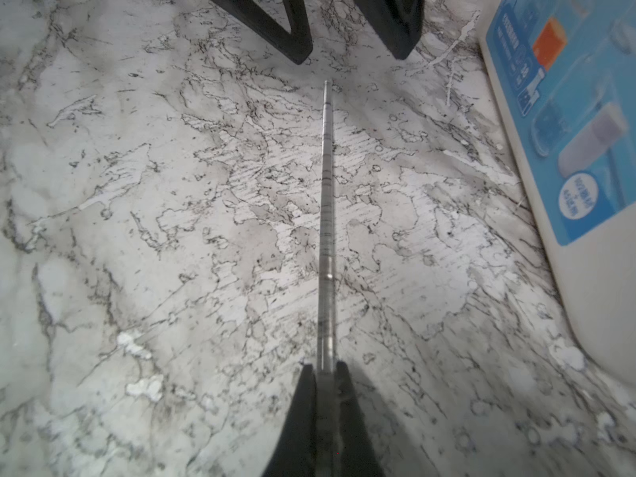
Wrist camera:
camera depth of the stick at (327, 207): 13.9 cm
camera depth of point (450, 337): 11.3 cm
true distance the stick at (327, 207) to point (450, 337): 7.8 cm
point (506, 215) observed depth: 14.6 cm
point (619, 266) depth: 9.5 cm
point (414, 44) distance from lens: 11.2 cm
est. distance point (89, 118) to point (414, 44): 18.0 cm
